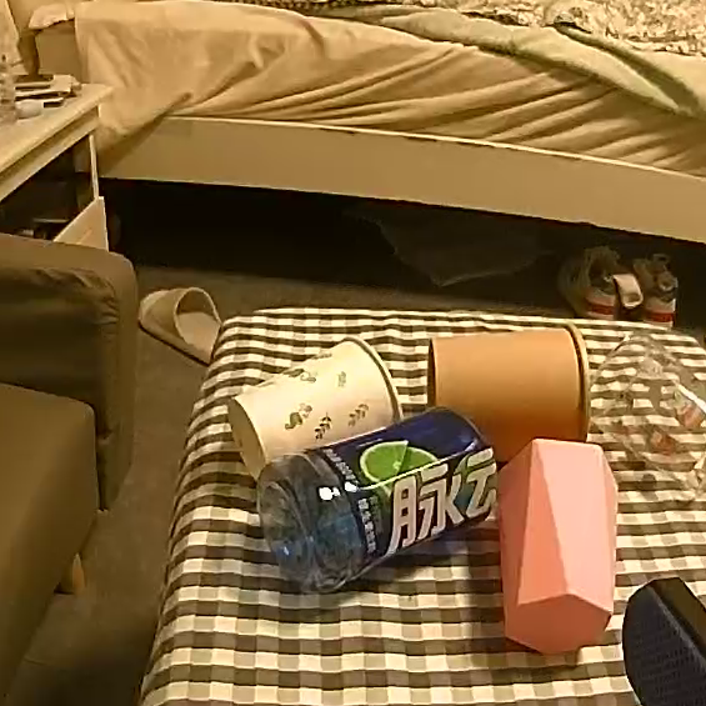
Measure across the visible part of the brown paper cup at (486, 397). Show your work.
Actual span ≈ 9.0 cm
Edges: (430, 401), (587, 390)
Span in pixels = sqrt((587 - 430)^2 + (401 - 390)^2) = 157 px
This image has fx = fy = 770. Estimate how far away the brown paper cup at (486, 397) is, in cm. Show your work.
Depth = focal length * actual span / span in pixels = 770 * 9.0 / 157 = 44.1 cm
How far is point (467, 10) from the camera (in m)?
1.394
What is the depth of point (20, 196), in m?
1.315
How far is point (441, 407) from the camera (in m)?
0.425
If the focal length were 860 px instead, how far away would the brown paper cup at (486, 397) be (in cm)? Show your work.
Depth = focal length * actual span / span in pixels = 860 * 9.0 / 157 = 49.3 cm
